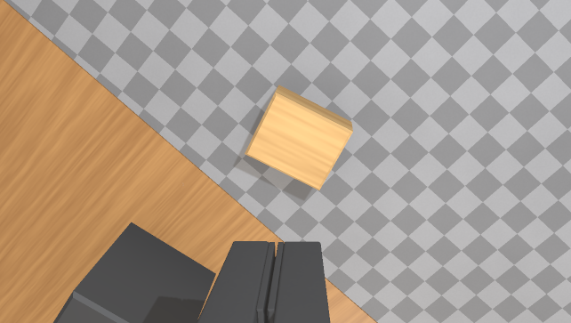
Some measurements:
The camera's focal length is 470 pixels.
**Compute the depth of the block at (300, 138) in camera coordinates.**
19.9 centimeters

